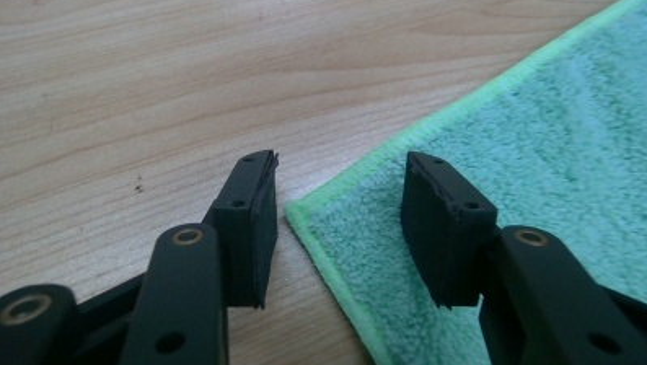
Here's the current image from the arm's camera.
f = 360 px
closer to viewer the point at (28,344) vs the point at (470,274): point at (28,344)
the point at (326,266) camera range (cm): 10.7
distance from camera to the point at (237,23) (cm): 13.8
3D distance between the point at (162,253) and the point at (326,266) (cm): 5.3
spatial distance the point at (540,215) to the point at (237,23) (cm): 12.6
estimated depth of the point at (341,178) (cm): 11.0
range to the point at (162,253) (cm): 6.7
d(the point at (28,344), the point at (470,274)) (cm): 7.8
